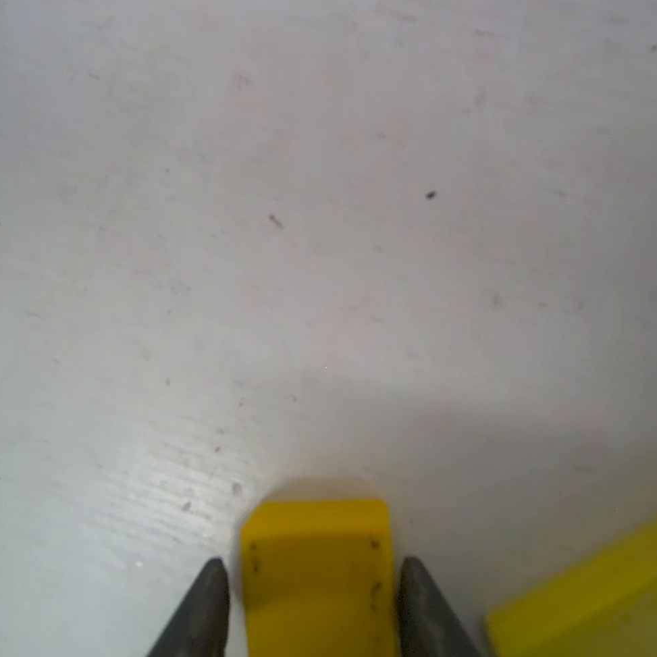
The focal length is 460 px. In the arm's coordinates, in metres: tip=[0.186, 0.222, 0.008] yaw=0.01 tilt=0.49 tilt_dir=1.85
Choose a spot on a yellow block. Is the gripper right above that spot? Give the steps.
Yellow block: pixel (318, 624)
Spot straight below the gripper: (305, 585)
Gap right in the image ≈ 0.004 m
Gap up in the image ≈ 0.001 m
Image right, in the arm's axes = (cos(yaw), sin(yaw)) = (cos(0.01), sin(0.01)) = (1.000, 0.010)
Image up, in the arm's axes = (-sin(yaw), cos(yaw)) = (-0.010, 1.000)
Move = gap right * image right + gap up * image up = 0.004 * (1.000, 0.010) + 0.001 * (-0.010, 1.000) = (0.004, 0.001) m
New position = tip + move = (0.186, 0.222) + (0.004, 0.001) = (0.190, 0.223) m
Length of the move = sqrt(0.004^2 + 0.001^2) = 0.004 m
Lined up (within 0.02 m)? 0.004 < 0.02, so yes
